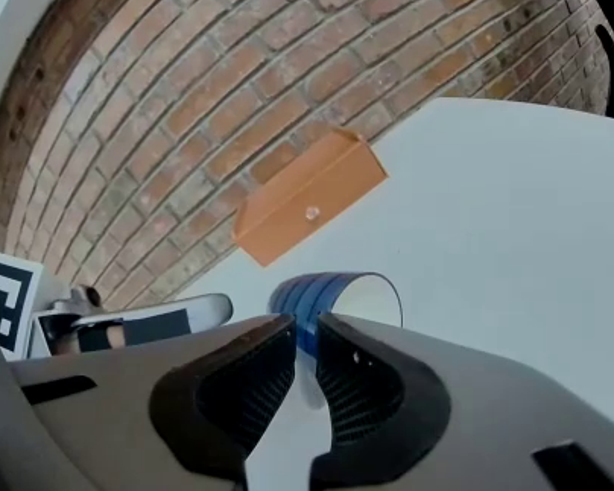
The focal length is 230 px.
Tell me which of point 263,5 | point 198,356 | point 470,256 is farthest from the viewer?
point 263,5

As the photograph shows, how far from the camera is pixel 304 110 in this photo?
0.37 meters

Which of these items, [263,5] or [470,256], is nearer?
[470,256]

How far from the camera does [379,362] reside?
0.07 m

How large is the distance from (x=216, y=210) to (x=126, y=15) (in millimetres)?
430

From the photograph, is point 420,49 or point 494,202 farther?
point 420,49

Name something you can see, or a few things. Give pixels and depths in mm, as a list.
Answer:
- blue cup [312,289]: 154 mm

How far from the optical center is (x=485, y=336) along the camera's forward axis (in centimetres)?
13.0

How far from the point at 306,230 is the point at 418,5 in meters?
0.48

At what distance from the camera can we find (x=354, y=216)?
1.006 feet

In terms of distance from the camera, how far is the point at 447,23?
28.8cm

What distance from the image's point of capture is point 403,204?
25.9 centimetres

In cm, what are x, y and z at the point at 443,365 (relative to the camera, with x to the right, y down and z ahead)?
(4.3, 3.9, 6.5)

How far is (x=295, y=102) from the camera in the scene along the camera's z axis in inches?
14.12

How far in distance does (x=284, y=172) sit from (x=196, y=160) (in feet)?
0.57

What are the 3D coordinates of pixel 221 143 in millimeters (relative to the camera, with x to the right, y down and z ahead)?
(-161, -186, 383)

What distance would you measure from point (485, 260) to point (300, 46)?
411 mm

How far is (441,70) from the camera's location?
1.127ft
